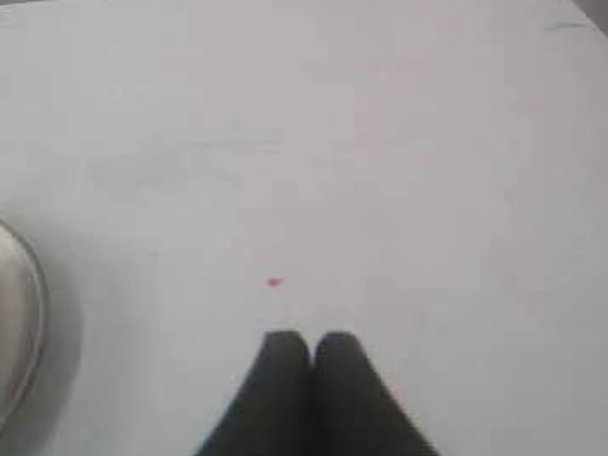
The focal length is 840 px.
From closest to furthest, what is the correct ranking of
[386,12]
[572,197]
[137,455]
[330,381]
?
[330,381]
[137,455]
[572,197]
[386,12]

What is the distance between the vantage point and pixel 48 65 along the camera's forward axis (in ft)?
1.966

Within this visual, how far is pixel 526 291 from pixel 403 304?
0.058 metres

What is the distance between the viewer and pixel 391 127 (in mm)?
516

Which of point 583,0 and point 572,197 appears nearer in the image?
point 572,197

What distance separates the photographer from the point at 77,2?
69.5 cm

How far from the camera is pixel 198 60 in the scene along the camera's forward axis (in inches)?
23.56

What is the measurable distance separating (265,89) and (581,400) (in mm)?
303

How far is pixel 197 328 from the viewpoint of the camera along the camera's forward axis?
1.254 ft

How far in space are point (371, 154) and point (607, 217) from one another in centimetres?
13.4

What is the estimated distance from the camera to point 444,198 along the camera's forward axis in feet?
1.486

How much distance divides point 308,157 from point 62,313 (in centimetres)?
17.1

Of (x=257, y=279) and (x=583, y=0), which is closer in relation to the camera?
(x=257, y=279)

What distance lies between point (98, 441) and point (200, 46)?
35.5 centimetres

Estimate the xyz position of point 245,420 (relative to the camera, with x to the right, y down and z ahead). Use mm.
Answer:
(-6, 20, 91)

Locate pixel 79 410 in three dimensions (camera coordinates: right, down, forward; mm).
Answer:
(-91, 74, 348)

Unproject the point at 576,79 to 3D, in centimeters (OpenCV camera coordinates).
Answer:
(18.0, -9.9, 55.6)

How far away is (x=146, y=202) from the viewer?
1.515 feet

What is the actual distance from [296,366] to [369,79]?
18.73 inches

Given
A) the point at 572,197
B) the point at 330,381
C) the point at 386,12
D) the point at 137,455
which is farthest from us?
the point at 386,12

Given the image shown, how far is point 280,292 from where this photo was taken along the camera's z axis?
0.399 m

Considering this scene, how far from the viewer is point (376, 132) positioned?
0.511 meters

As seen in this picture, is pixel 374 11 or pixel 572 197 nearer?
pixel 572 197
